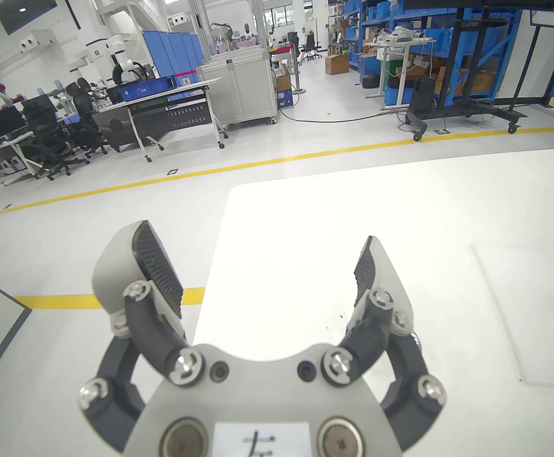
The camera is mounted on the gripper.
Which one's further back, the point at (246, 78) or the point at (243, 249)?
point at (246, 78)

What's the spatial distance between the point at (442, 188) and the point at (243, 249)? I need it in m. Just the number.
0.42

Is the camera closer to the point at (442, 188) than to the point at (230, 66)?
Yes.

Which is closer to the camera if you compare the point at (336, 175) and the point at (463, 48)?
point at (336, 175)

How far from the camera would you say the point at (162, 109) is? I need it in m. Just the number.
2.49

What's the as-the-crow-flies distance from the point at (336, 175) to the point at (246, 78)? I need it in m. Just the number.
2.82

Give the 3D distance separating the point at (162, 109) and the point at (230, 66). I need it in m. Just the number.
1.00

